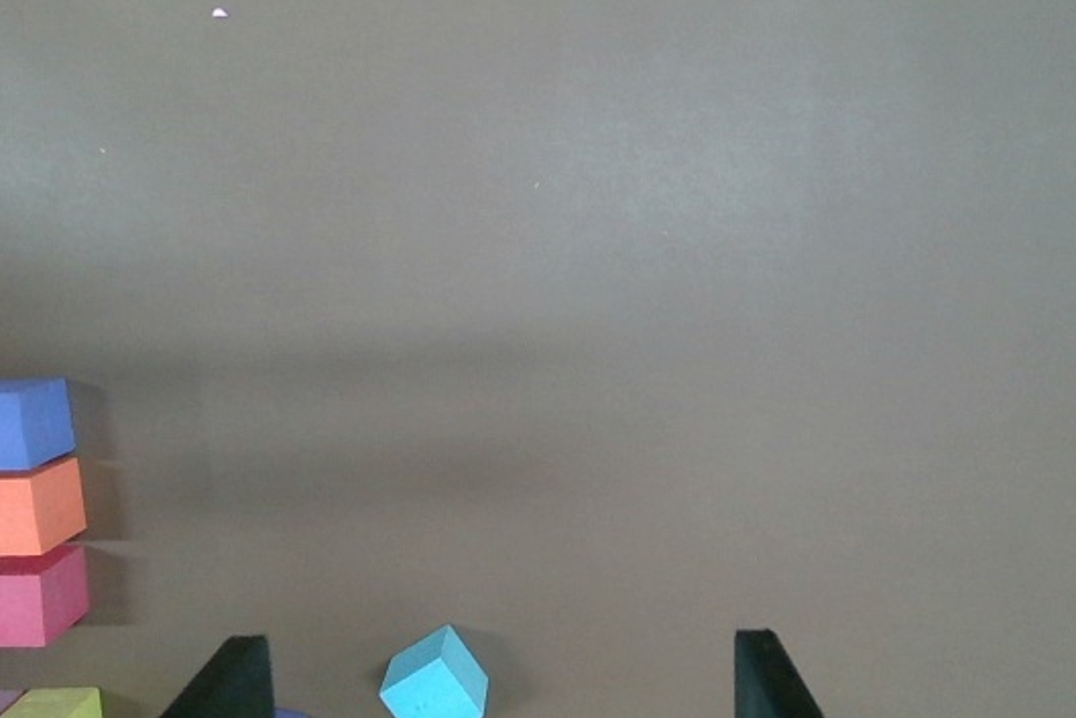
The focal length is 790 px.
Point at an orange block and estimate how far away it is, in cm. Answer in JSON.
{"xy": [13, 513], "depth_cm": 58.9}
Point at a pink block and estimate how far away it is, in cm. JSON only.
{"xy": [27, 596], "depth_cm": 60.1}
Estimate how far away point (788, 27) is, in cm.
59.4
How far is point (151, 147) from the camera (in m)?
0.61
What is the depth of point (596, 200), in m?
0.61
